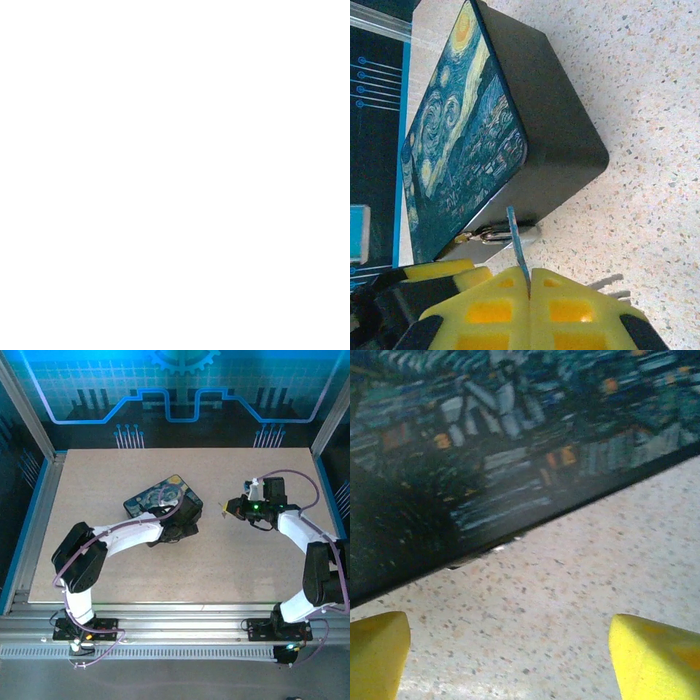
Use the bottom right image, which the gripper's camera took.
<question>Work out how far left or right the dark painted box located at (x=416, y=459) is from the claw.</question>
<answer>0.8 inches to the left</answer>
